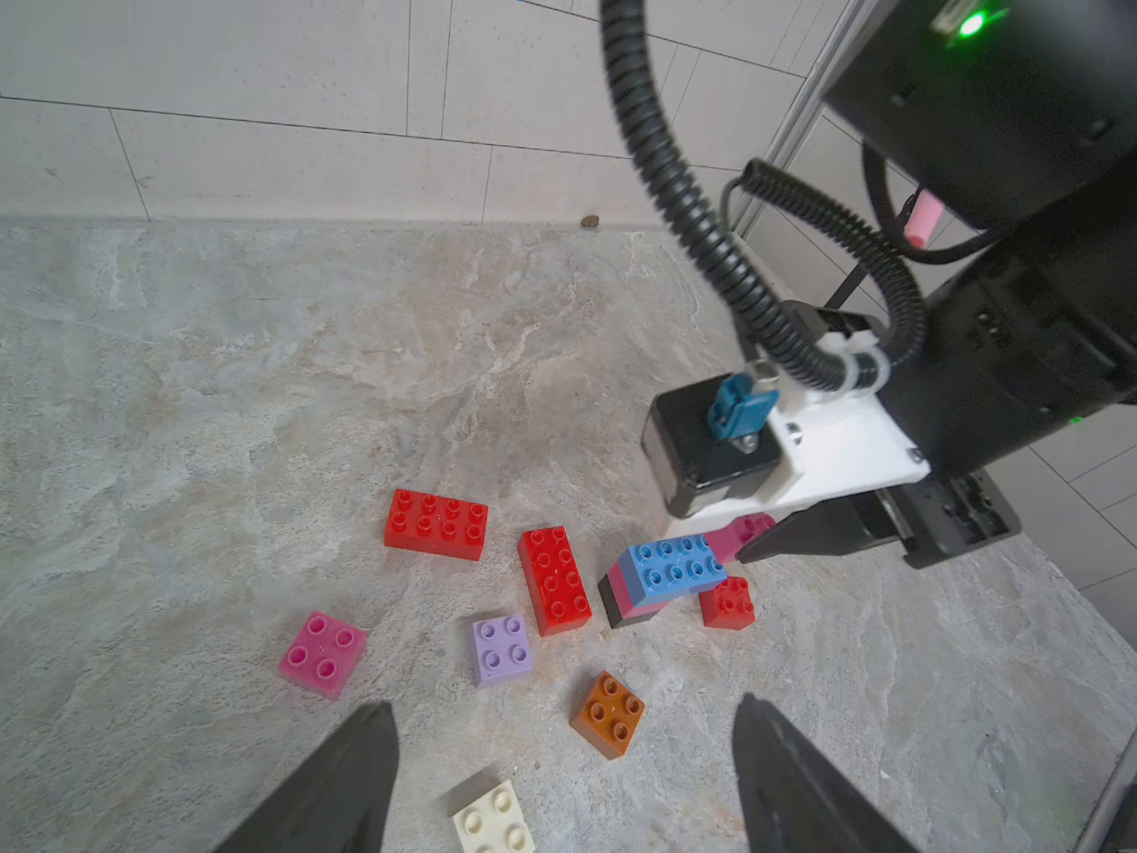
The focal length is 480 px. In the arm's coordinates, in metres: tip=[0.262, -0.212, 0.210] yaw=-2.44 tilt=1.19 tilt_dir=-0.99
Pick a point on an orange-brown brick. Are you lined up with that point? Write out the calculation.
Orange-brown brick: at (608, 718)
Where the gripper would land if lowered vertically: (456, 813)
Offset right in the image ≈ 0.079 m
Offset up in the image ≈ 0.043 m
Image right, in the arm's axes = (cos(yaw), sin(yaw)) = (cos(-2.44), sin(-2.44)) = (-0.764, -0.645)
Image up, in the arm's axes = (-sin(yaw), cos(yaw)) = (0.645, -0.764)
Move = offset right · image right + offset up · image up = 0.079 · (-0.764, -0.645) + 0.043 · (0.645, -0.764) = (-0.033, -0.084) m
Goal = tip + move = (0.262, -0.212) + (-0.033, -0.084) = (0.229, -0.296) m
Distance to move = √((-0.033)² + (-0.084)²) = 0.090 m
Lined up (within 0.02 m)? 0.090 ≥ 0.02, so no
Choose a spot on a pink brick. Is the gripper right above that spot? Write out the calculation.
Pink brick: at (324, 652)
Where the gripper would land if lowered vertically: (456, 813)
Offset right in the image ≈ -0.078 m
Offset up in the image ≈ 0.062 m
Image right, in the arm's axes = (cos(yaw), sin(yaw)) = (cos(-2.44), sin(-2.44)) = (-0.764, -0.645)
Image up, in the arm's axes = (-sin(yaw), cos(yaw)) = (0.645, -0.764)
Move = offset right · image right + offset up · image up = -0.078 · (-0.764, -0.645) + 0.062 · (0.645, -0.764) = (0.100, 0.003) m
Goal = tip + move = (0.262, -0.212) + (0.100, 0.003) = (0.362, -0.209) m
Distance to move = √(0.100² + 0.003²) = 0.100 m
Lined up (within 0.02 m)? 0.100 ≥ 0.02, so no
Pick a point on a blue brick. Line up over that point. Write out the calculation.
Blue brick: at (669, 570)
Where the gripper would land if lowered vertically: (456, 813)
Offset right in the image ≈ 0.106 m
Offset up in the image ≈ 0.112 m
Image right, in the arm's axes = (cos(yaw), sin(yaw)) = (cos(-2.44), sin(-2.44)) = (-0.764, -0.645)
Image up, in the arm's axes = (-sin(yaw), cos(yaw)) = (0.645, -0.764)
Move = offset right · image right + offset up · image up = 0.106 · (-0.764, -0.645) + 0.112 · (0.645, -0.764) = (-0.009, -0.154) m
Goal = tip + move = (0.262, -0.212) + (-0.009, -0.154) = (0.253, -0.366) m
Distance to move = √((-0.009)² + (-0.154)²) = 0.154 m
Already lined up (within 0.02 m)? 0.154 ≥ 0.02, so no
